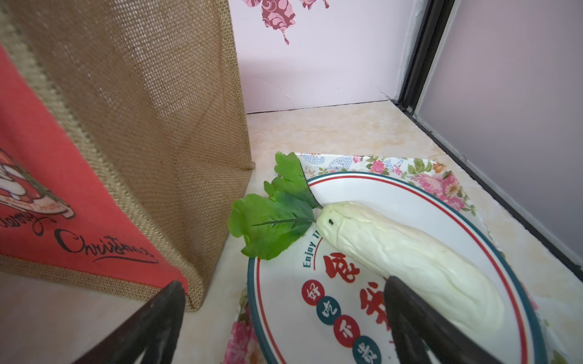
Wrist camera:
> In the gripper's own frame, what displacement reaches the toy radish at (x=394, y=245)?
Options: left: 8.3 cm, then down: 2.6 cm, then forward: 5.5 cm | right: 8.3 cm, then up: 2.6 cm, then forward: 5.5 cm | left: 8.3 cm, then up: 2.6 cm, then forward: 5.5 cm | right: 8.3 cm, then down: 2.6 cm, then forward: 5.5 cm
right: 8.3 cm, then down: 2.6 cm, then forward: 5.5 cm
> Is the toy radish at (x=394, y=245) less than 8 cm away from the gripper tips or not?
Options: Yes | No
No
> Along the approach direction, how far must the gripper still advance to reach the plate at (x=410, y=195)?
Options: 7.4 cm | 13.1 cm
13.1 cm
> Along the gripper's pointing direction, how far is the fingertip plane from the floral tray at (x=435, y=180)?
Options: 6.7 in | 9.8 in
6.7 in
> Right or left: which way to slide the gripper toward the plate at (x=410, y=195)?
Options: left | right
right
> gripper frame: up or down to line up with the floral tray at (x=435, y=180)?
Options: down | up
down
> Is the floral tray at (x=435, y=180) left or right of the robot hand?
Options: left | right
right
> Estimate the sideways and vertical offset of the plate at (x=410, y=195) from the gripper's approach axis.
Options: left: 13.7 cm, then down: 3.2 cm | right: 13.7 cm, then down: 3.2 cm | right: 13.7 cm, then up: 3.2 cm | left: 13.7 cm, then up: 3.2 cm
right: 13.7 cm, then down: 3.2 cm
